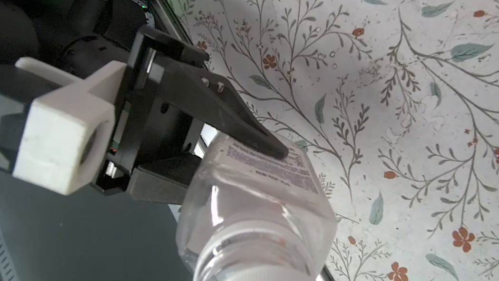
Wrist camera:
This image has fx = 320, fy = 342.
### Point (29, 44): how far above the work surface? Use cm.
Relative to the work surface, the height of point (29, 44) is 20.3cm.

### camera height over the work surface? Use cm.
The lens's height over the work surface is 32.1cm.

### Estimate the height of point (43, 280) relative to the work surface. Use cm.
Measured up from the work surface, point (43, 280) is at 0.0cm.

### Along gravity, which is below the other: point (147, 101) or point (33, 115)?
Of point (147, 101) and point (33, 115), point (147, 101) is lower.

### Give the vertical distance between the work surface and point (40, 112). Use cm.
Relative to the work surface, the height of point (40, 112) is 25.0cm.

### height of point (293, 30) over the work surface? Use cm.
Measured up from the work surface, point (293, 30) is at 0.0cm.

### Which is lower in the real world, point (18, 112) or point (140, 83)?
Of point (18, 112) and point (140, 83), point (140, 83) is lower.

